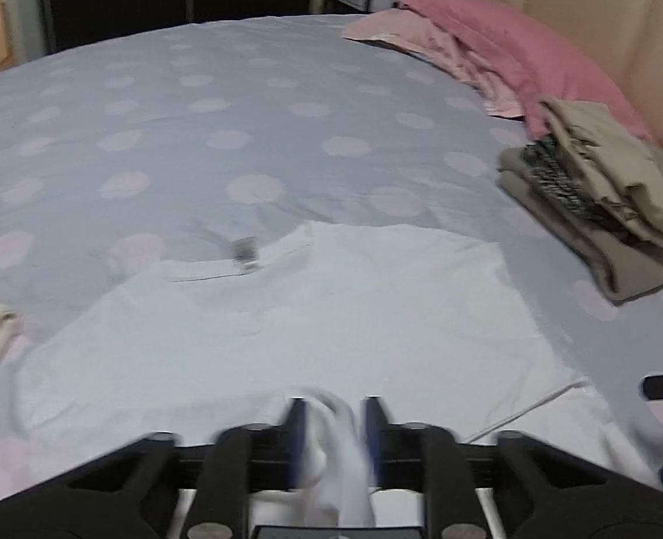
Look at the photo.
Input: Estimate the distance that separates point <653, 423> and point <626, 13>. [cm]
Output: 96.3 cm
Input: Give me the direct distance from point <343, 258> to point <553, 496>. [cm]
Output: 40.2 cm
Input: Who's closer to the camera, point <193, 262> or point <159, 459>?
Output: point <159, 459>
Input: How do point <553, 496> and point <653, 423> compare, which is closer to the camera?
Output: point <553, 496>
